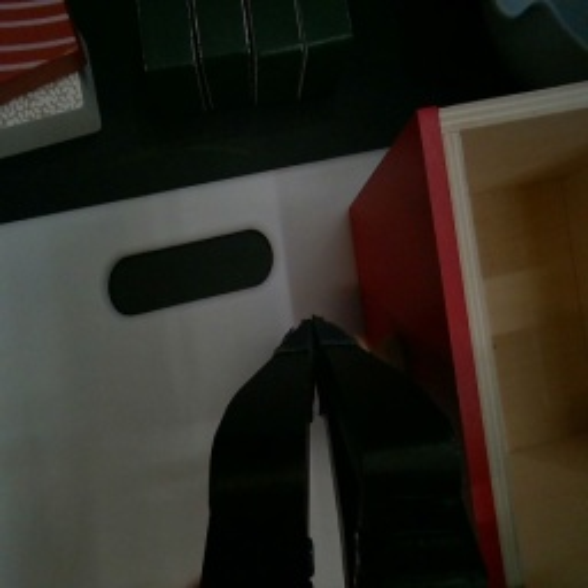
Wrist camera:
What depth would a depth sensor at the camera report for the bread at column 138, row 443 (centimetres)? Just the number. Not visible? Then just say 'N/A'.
N/A
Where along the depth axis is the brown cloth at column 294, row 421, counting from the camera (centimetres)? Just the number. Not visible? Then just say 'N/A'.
N/A
